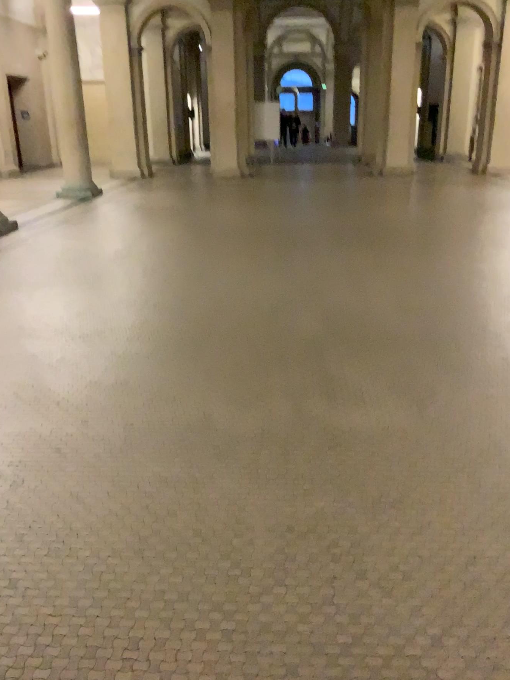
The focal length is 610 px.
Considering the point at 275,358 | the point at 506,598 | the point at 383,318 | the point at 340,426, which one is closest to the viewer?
the point at 506,598

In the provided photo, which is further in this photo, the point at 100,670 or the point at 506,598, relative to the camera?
the point at 506,598

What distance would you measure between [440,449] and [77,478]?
1.62 m

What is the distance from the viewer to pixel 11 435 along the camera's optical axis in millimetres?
2969

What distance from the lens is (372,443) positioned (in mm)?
2829

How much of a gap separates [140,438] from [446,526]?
4.74 feet

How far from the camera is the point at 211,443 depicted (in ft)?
9.37

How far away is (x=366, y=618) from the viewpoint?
1.87 m

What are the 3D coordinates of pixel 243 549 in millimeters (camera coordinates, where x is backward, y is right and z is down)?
(-2170, -42, 749)

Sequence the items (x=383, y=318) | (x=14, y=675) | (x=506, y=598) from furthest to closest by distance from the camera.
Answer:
1. (x=383, y=318)
2. (x=506, y=598)
3. (x=14, y=675)

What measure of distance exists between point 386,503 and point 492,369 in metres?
1.56

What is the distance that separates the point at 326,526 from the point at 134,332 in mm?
2465

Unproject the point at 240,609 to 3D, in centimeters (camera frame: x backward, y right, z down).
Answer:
(-191, -5, 85)

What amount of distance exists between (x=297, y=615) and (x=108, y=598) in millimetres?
611

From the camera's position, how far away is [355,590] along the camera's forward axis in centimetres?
198

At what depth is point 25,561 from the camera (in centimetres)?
214

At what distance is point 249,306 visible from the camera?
4824mm

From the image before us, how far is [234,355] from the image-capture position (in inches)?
153

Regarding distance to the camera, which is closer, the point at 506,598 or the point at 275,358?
the point at 506,598

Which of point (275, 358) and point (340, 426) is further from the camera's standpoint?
point (275, 358)

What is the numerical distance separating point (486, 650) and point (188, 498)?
1204 mm

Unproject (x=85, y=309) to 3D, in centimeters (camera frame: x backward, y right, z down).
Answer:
(-485, -135, -24)

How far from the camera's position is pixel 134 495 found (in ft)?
8.17
